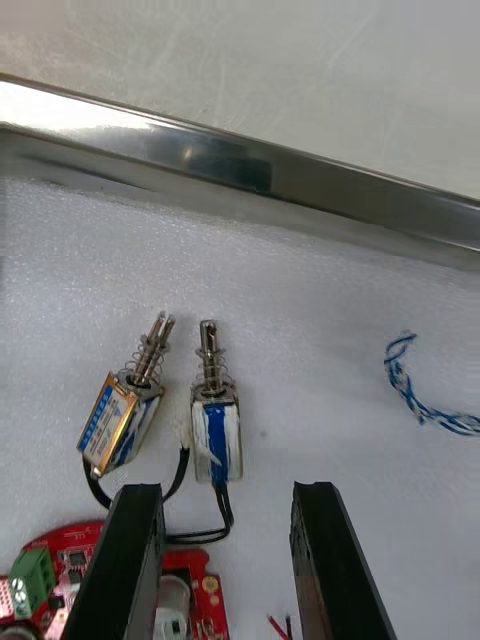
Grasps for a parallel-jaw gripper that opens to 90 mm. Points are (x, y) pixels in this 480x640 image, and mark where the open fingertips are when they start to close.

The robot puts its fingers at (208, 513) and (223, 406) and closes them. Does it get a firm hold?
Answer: No

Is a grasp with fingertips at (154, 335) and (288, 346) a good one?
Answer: No

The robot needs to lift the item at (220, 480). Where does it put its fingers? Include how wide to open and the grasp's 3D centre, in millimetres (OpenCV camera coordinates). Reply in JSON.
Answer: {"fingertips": [[202, 286], [218, 513]], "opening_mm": 85, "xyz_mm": [-7, 34, 134]}

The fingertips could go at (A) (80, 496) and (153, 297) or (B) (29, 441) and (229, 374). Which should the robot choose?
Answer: A

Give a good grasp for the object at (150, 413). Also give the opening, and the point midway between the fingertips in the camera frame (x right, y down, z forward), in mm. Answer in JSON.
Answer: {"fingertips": [[84, 490], [177, 316]], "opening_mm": 72, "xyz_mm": [-34, 33, 132]}

